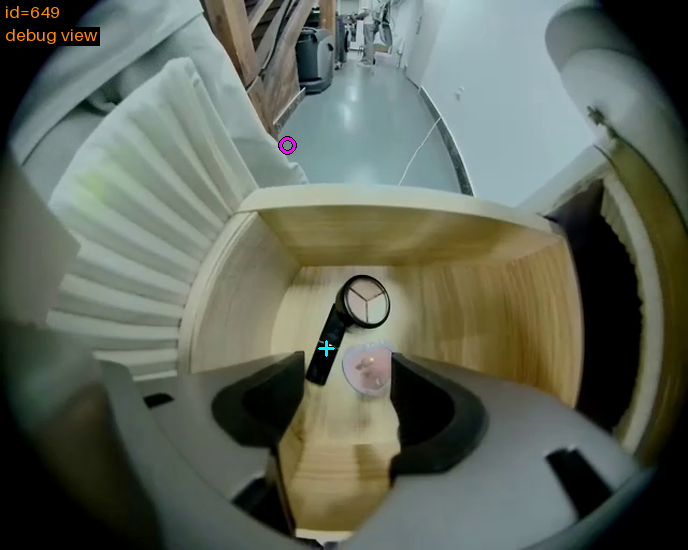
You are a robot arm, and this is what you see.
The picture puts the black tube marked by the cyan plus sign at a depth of 14.5 cm.
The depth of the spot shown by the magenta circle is 96.7 cm.
